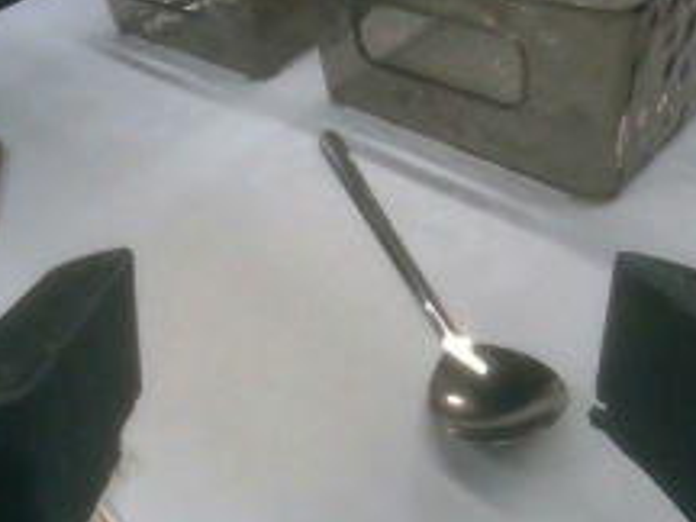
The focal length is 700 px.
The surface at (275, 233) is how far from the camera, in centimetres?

28.1 centimetres.

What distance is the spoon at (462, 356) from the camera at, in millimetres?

213 millimetres.

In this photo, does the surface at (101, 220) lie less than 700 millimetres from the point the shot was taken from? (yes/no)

Yes.

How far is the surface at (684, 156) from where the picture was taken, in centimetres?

27.8 centimetres.

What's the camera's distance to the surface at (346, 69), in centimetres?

32.1 centimetres.

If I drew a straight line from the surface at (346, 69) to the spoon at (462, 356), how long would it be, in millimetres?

162 millimetres.

